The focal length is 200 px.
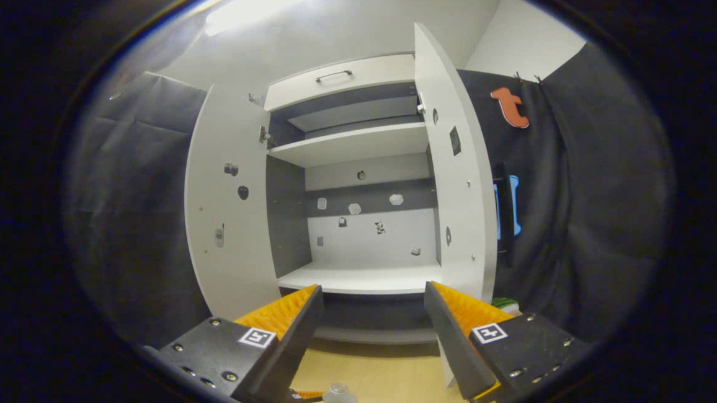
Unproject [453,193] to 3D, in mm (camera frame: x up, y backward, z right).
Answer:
(15, -296, 153)

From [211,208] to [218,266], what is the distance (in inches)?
5.57

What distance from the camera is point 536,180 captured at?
2.111 ft

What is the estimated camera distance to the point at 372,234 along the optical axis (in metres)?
0.757

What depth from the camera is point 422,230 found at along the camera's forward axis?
0.710 m

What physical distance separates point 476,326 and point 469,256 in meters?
0.172

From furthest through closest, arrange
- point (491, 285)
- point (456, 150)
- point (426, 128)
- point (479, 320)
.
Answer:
point (426, 128)
point (456, 150)
point (491, 285)
point (479, 320)

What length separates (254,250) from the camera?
0.459 meters

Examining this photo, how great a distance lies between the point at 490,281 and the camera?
0.553 ft

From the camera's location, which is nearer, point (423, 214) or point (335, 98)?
point (335, 98)

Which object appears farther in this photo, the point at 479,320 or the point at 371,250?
the point at 371,250

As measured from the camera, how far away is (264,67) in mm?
1091

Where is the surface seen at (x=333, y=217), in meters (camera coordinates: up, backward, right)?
(-0.075, -0.794, -0.102)

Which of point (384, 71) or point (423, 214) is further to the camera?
point (423, 214)

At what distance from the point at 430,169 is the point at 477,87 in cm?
63.3

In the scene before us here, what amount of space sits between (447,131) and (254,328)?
337mm

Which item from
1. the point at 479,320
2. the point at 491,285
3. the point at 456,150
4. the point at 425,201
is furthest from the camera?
the point at 425,201

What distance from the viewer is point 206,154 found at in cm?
32.2

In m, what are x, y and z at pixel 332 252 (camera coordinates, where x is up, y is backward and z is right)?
(-0.241, -0.796, -0.111)

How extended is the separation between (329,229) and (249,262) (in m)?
0.403

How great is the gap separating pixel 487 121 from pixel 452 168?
71.0 cm

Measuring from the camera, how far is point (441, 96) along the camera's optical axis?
9.83 inches

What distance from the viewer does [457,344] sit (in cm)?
6.4
